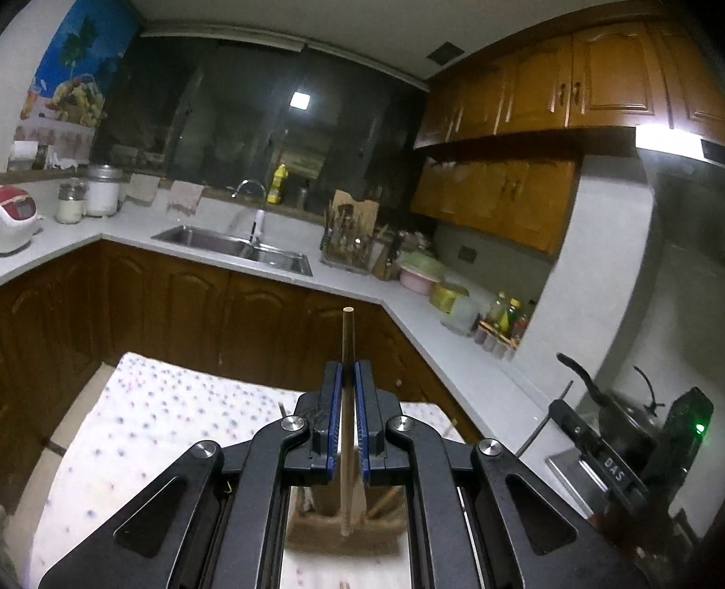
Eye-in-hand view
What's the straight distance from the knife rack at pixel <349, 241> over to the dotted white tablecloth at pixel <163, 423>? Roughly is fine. 1.4 metres
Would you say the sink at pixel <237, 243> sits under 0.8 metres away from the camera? nope
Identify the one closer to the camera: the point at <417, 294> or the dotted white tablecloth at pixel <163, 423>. the dotted white tablecloth at pixel <163, 423>
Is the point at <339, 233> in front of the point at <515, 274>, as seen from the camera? nope
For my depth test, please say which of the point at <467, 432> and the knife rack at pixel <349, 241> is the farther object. the knife rack at pixel <349, 241>
